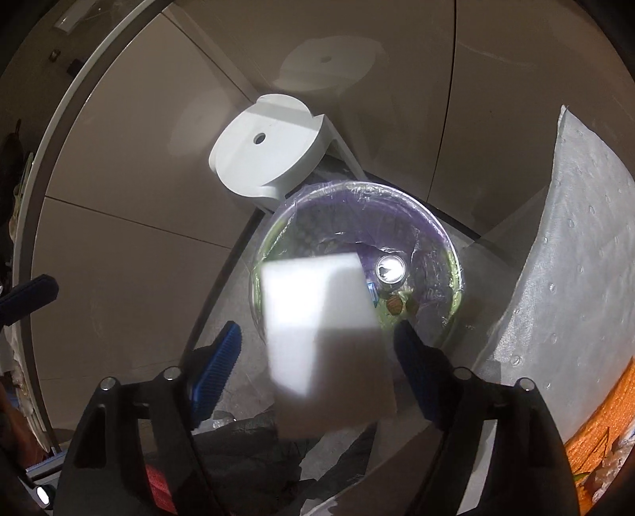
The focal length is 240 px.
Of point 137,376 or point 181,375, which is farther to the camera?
point 137,376

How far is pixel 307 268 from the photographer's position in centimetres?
13.9

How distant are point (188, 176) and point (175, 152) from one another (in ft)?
0.291

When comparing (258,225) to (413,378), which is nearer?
(413,378)

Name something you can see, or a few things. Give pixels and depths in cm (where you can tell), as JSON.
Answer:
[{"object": "bin", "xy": [437, 230], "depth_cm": 26.0}, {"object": "foam-covered table", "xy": [576, 246]}, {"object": "white foam block", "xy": [318, 314], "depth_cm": 12.4}]

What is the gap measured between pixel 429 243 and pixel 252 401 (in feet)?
3.285

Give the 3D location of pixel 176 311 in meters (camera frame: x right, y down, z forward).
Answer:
(-0.545, 0.195, 0.823)

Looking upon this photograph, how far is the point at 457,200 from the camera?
1.825ft

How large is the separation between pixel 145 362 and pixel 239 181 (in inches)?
33.60

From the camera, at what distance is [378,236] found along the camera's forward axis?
35.1cm

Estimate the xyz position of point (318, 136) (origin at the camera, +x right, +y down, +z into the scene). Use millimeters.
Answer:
(2, -269, 479)

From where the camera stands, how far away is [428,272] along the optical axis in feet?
1.084

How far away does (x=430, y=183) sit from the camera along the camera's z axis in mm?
584

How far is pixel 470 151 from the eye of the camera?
34.8 cm

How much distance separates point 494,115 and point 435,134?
151 mm

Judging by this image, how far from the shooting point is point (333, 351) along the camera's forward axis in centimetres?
11.4

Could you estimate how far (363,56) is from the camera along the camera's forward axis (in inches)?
11.08

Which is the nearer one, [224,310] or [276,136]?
[276,136]
